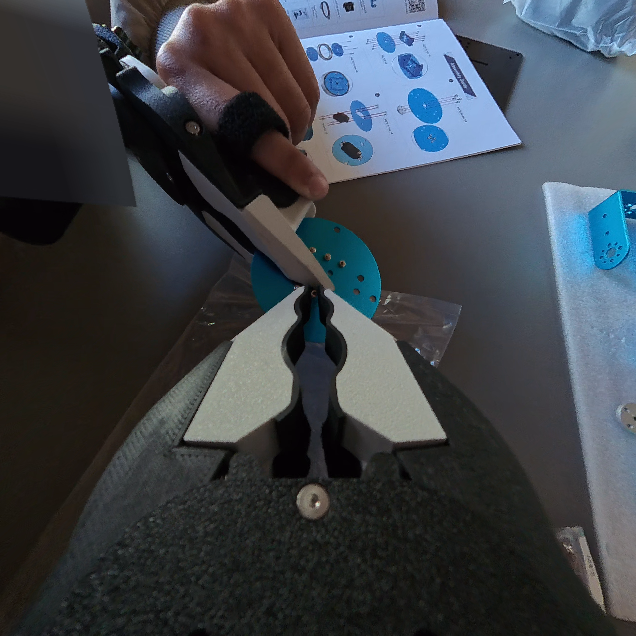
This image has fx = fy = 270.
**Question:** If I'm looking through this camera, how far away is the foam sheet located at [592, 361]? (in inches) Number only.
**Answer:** 7.6

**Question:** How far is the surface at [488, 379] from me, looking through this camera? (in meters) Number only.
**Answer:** 0.193

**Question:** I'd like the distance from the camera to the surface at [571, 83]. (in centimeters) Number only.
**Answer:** 29.6

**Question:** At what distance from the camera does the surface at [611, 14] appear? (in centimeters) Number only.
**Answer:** 28.3

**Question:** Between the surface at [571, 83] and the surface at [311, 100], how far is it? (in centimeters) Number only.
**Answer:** 33.7

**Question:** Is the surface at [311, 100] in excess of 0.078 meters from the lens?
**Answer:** Yes.

